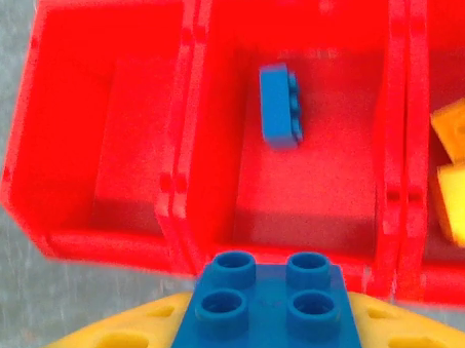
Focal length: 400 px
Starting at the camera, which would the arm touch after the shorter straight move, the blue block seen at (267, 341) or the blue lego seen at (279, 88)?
the blue block
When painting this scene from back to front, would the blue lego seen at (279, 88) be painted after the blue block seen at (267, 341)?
no
